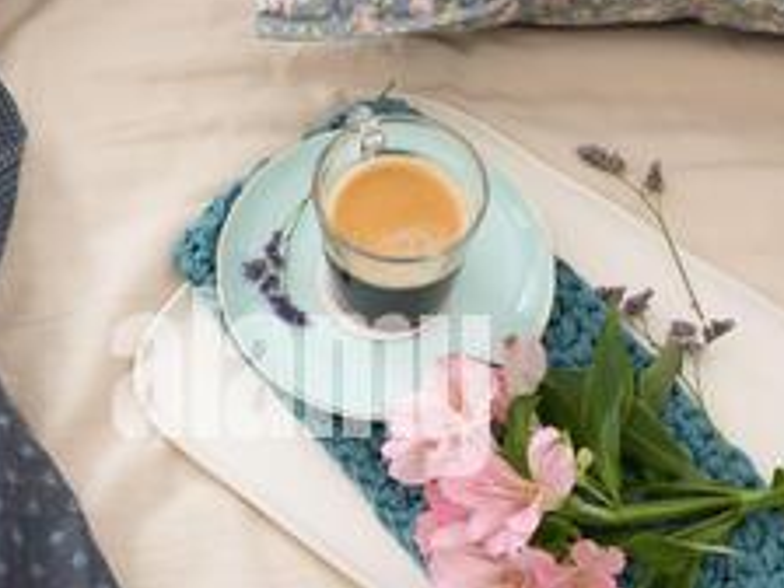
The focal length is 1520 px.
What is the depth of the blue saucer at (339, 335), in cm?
79.8
